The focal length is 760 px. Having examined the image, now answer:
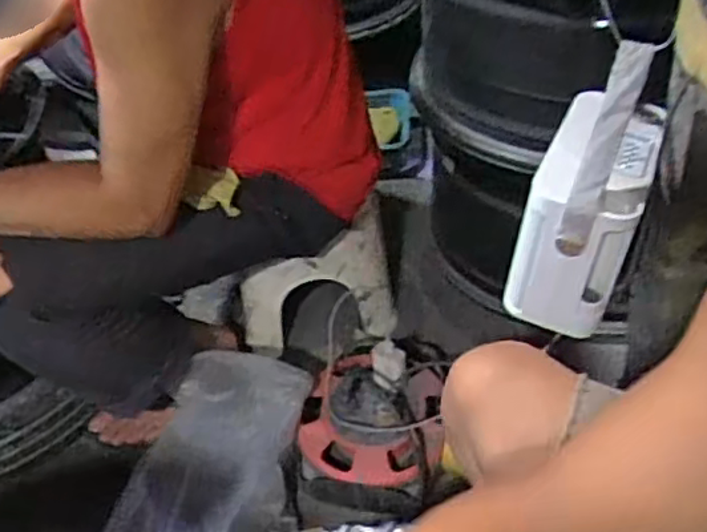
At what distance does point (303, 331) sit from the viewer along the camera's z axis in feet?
3.744

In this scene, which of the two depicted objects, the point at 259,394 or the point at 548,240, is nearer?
the point at 548,240

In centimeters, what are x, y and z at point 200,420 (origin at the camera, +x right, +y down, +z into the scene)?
(-19.9, 20.1, 98.3)

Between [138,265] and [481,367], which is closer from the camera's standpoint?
[481,367]

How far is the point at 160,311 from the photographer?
2.945ft

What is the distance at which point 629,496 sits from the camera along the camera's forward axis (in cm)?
35.8

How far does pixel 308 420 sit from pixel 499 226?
1.261ft

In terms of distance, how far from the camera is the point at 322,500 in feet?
3.085

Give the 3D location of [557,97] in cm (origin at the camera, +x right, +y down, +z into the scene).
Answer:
(25.0, -20.6, 92.7)

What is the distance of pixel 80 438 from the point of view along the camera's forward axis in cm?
105.4

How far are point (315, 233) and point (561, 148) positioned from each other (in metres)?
0.364

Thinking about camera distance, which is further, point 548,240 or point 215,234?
point 215,234

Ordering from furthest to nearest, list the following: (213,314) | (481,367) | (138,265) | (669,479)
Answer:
(213,314) > (138,265) > (481,367) > (669,479)

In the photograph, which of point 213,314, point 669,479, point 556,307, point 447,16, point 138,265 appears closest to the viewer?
point 669,479

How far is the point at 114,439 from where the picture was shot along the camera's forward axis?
106.6cm

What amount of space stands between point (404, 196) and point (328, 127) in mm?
488

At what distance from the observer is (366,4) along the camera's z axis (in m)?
1.468

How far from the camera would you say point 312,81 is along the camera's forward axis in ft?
2.861

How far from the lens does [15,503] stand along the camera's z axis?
1020mm

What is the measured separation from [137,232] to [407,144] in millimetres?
788

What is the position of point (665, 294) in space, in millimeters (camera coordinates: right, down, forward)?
(305, 28, 741)

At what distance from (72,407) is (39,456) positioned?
0.082 meters

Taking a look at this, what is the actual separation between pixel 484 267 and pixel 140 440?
0.564 metres
